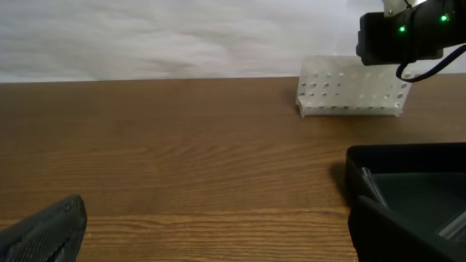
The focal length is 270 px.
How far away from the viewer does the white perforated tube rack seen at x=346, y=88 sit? 18.2 in
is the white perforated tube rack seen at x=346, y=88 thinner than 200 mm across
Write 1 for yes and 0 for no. 1
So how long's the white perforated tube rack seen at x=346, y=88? 7.3 in
